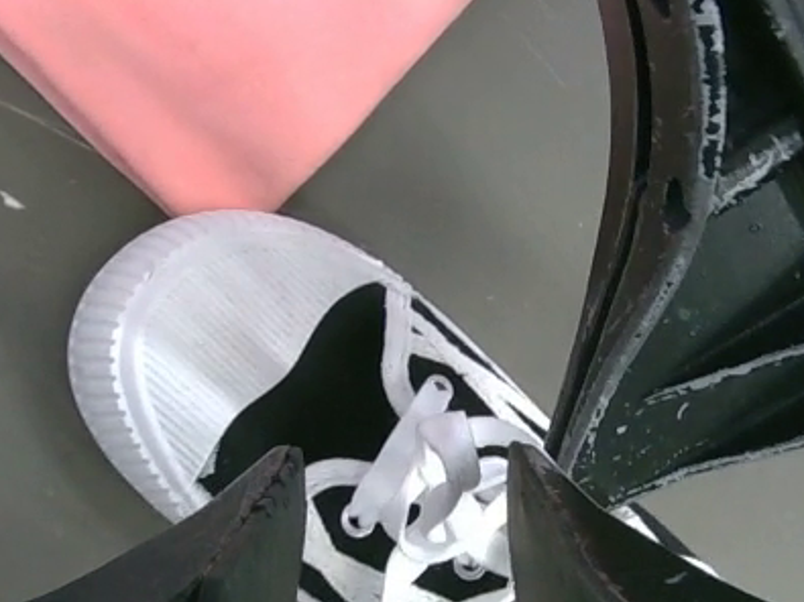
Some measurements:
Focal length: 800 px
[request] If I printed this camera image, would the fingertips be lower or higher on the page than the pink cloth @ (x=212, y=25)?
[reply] lower
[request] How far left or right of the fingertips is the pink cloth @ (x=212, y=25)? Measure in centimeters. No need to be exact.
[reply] left 6
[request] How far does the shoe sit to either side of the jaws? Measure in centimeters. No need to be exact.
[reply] left 4
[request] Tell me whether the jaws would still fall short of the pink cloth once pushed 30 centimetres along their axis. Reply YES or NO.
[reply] NO
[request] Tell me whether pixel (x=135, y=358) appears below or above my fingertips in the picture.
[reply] above
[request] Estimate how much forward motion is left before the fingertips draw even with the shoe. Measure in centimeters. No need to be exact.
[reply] 5
